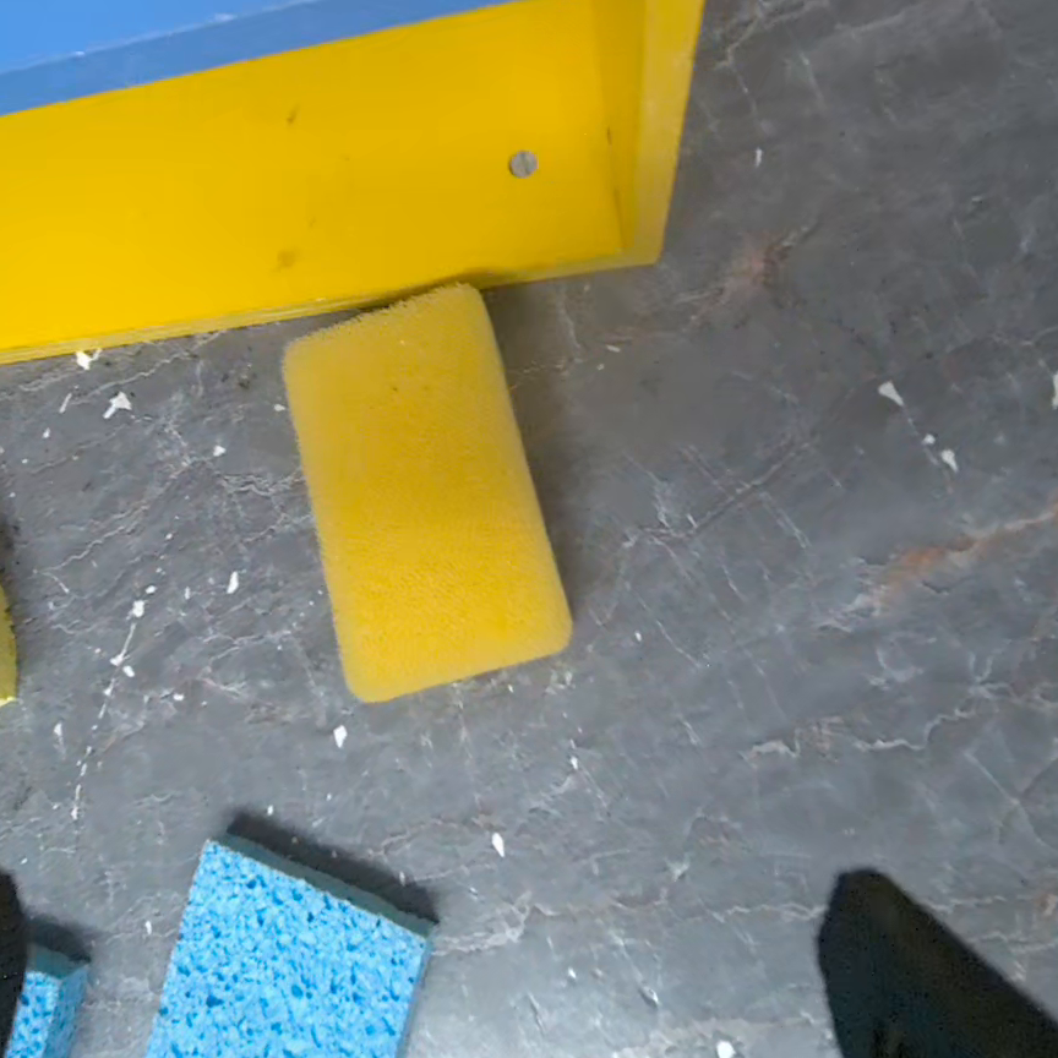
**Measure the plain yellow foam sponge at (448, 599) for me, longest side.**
11.0 centimetres.

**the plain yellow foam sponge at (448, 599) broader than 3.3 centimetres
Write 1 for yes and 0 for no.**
1

